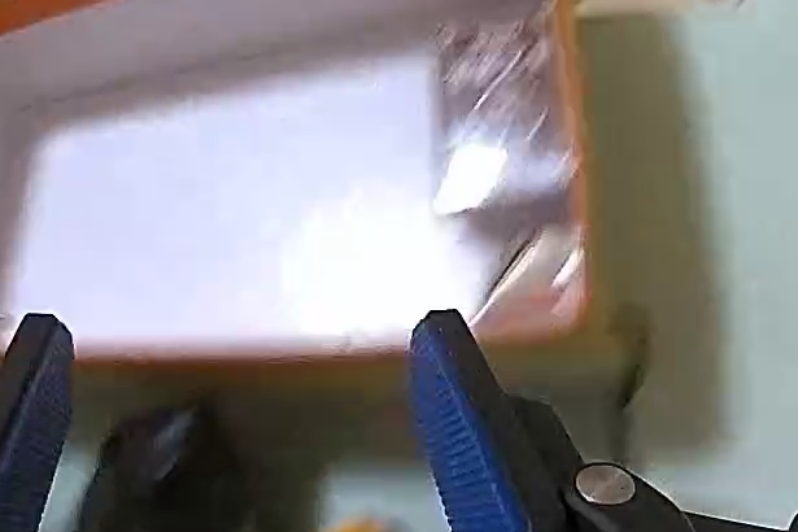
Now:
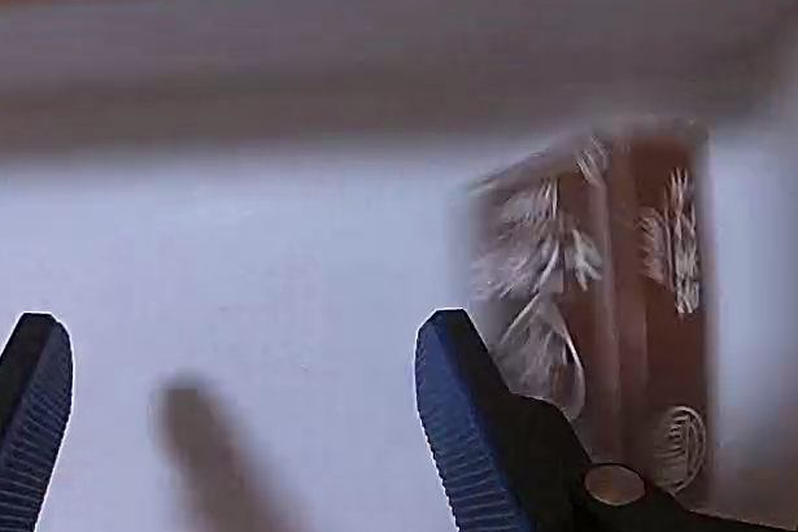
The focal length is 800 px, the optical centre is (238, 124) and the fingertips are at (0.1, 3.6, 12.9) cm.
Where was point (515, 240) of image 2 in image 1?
[472, 109]
